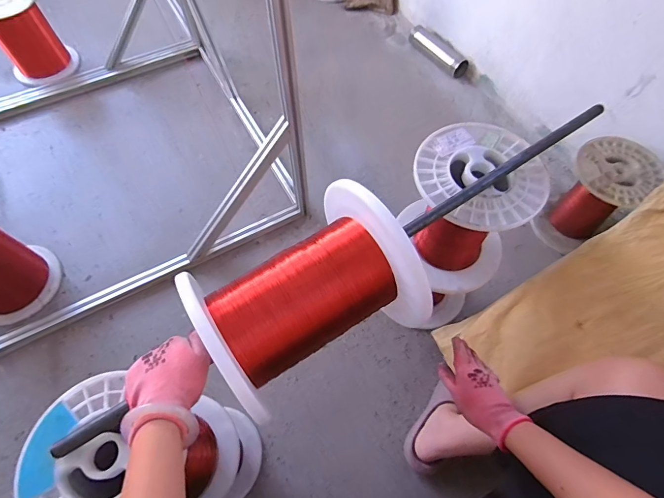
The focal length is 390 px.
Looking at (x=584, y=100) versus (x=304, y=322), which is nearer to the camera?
(x=304, y=322)

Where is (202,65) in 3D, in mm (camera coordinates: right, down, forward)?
(-451, -635, 1358)

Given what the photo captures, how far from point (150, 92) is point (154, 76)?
74 mm

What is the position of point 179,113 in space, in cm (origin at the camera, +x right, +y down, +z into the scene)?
(-50.0, -44.2, 128.2)

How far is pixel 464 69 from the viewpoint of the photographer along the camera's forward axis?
129.7 centimetres

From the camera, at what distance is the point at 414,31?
1386 mm

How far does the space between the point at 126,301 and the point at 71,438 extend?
2.055 ft

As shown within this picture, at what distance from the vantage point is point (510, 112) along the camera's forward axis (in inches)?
48.05

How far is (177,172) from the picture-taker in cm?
117.5

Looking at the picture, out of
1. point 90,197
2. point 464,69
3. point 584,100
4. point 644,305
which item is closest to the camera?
point 644,305

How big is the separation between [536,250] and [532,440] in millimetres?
681

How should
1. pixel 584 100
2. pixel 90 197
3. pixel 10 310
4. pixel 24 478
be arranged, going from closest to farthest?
1. pixel 24 478
2. pixel 10 310
3. pixel 584 100
4. pixel 90 197

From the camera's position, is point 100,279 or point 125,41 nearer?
point 100,279

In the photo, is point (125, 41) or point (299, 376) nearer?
point (299, 376)

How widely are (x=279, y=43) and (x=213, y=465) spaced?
26.49 inches

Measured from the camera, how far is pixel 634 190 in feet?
2.757

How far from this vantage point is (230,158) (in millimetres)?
1182

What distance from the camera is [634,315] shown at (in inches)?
21.78

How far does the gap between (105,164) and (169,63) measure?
45.5cm

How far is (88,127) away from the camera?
1261 mm

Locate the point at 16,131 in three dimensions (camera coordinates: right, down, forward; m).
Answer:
(-0.970, -0.361, 1.207)

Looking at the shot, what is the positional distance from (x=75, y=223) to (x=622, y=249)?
1.228 m

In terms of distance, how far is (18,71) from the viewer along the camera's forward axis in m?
1.341
